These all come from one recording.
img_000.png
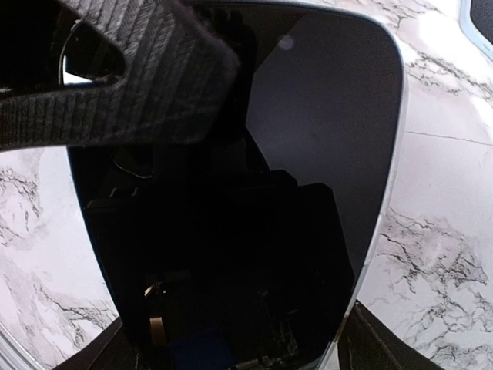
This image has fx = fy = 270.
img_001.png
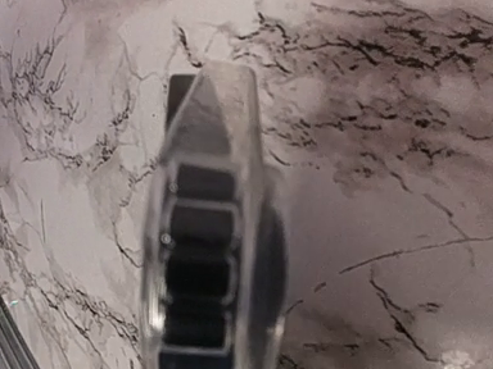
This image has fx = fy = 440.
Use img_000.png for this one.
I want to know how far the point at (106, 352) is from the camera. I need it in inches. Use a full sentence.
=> In camera coordinates, the point at (106, 352) has a depth of 2.3 inches.
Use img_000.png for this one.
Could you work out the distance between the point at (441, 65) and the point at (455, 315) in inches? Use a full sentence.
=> The real-world distance between the point at (441, 65) and the point at (455, 315) is approximately 5.9 inches.
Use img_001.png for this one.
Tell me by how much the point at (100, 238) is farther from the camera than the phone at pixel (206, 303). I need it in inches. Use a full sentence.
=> Seen from the camera, the point at (100, 238) lies further off than the phone at pixel (206, 303) by about 6.3 inches.
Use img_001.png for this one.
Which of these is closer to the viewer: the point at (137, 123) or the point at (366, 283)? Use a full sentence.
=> Between the point at (137, 123) and the point at (366, 283), the one that comes first in depth is the point at (366, 283).
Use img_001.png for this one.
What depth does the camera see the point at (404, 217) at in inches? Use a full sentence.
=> The distance from the camera to the point at (404, 217) is 4.0 inches.
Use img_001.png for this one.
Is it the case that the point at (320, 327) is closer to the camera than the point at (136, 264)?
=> yep
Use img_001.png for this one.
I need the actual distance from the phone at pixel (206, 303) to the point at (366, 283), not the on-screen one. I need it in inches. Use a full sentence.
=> The vector from the phone at pixel (206, 303) to the point at (366, 283) has a length of 2.9 inches.
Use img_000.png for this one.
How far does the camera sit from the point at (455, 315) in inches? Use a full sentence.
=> In camera coordinates, the point at (455, 315) has a depth of 4.3 inches.
